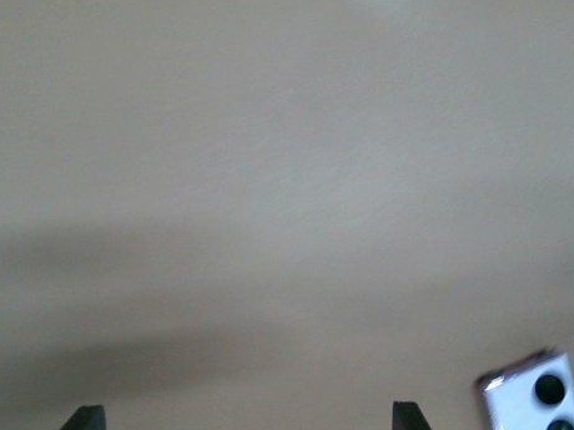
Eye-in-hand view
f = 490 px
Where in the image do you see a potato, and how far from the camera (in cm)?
I don't see the potato anywhere in the frame.
From where this photo was taken, how far away is the lavender phone at (534, 415)? Roughly is fine.
Approximately 39 centimeters.
distance camera the spot at pixel (247, 25)
Roughly is fine.
Close to 34 centimeters.
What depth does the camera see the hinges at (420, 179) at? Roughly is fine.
I can't tell, because I don't see any hinges.
